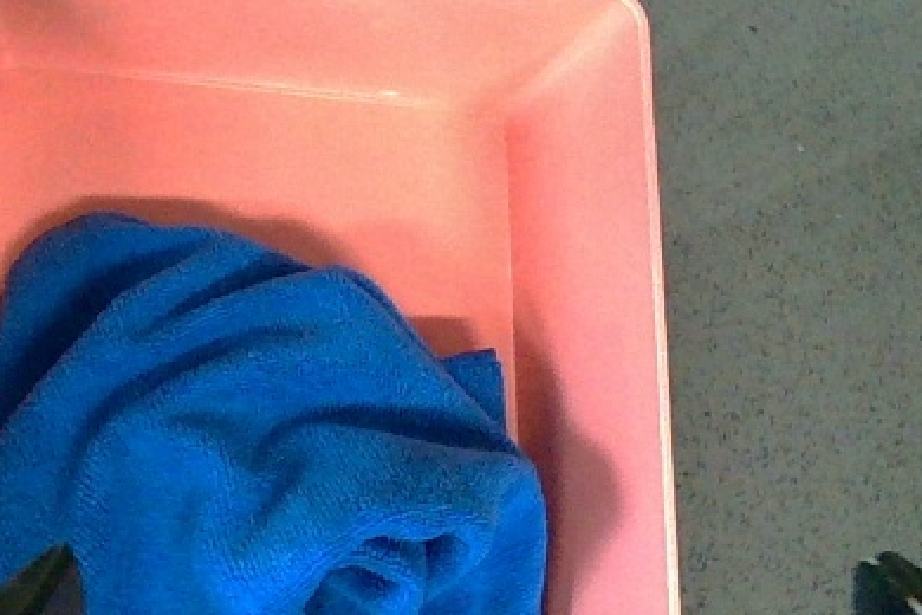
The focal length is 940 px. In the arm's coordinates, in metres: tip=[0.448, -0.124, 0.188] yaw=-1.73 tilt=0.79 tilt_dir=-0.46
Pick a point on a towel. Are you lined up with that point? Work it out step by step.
Towel: pixel (294, 497)
Spot straight below the gripper: (198, 577)
Gap right in the image: about 0.029 m
Gap up in the image: about 0.027 m
Image right, in the arm's axes = (cos(yaw), sin(yaw)) = (cos(-1.73), sin(-1.73)) = (-0.159, -0.987)
Image up, in the arm's axes = (-sin(yaw), cos(yaw)) = (0.987, -0.159)
Move = gap right * image right + gap up * image up = 0.029 * (-0.159, -0.987) + 0.027 * (0.987, -0.159) = (0.022, -0.033) m
Target = tip + move = (0.448, -0.124) + (0.022, -0.033) = (0.470, -0.157) m
Length of the move = sqrt(0.022^2 + (-0.033)^2) = 0.040 m
Lined up (within 0.02 m)? 0.040 >= 0.02, so no
